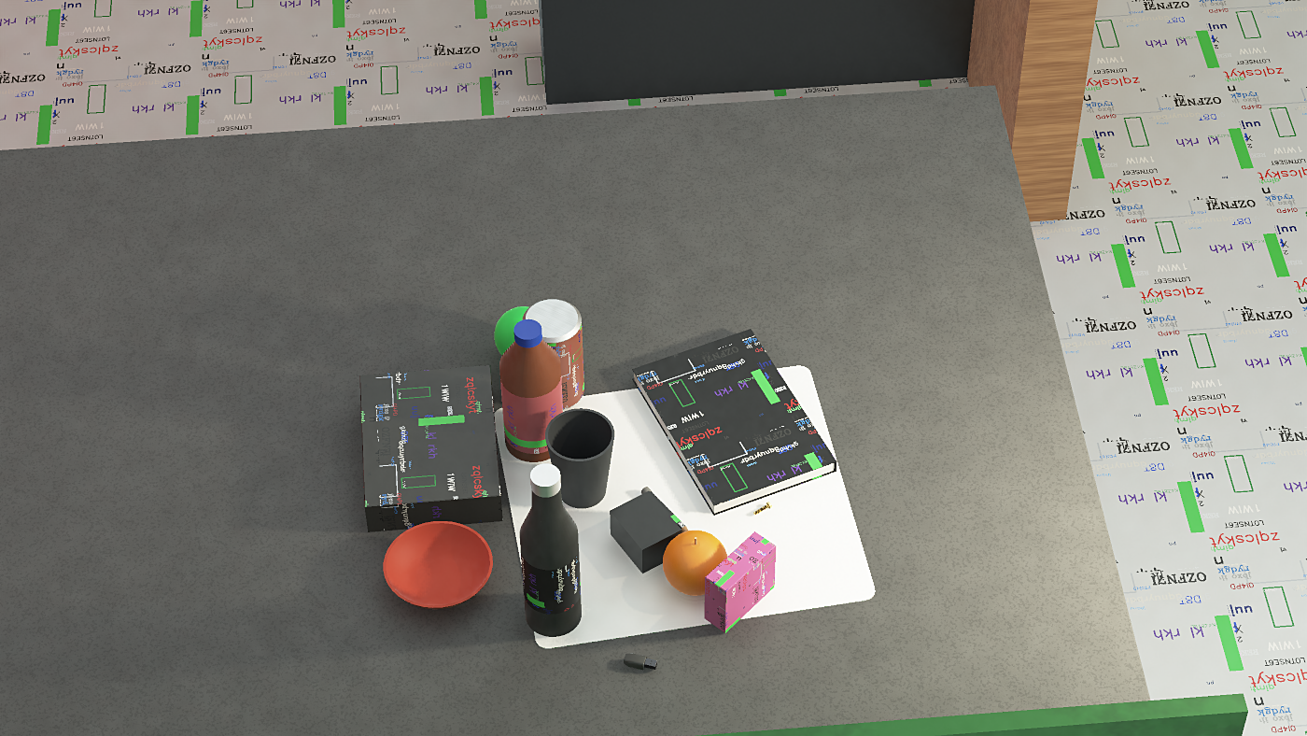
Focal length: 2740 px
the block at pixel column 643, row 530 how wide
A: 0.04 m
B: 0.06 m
B

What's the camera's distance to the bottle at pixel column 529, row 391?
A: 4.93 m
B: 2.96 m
B

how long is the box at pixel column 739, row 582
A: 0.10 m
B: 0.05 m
A

